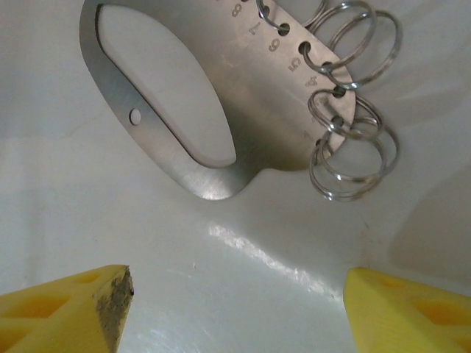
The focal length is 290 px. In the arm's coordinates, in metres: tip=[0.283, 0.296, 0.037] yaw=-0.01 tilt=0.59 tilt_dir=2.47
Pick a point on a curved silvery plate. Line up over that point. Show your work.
Curved silvery plate: at (262, 81)
Going straight down, the gripper lands at: (265, 255)
Error right in the picture ≈ -0.002 m
Error up in the picture ≈ 0.067 m
Picture right, in the arm's axes = (cos(yaw), sin(yaw)) = (cos(-0.01), sin(-0.01)) = (1.000, -0.010)
Picture up, in the arm's axes = (-sin(yaw), cos(yaw)) = (0.010, 1.000)
Move = error right * picture right + error up * picture up = -0.002 * (1.000, -0.010) + 0.067 * (0.010, 1.000) = (-0.001, 0.067) m
New position = tip + move = (0.283, 0.296) + (-0.001, 0.067) = (0.282, 0.363) m
Distance to move = sqrt((-0.001)^2 + 0.067^2) = 0.067 m
Already lined up (within 0.02 m)? 0.067 >= 0.02, so no
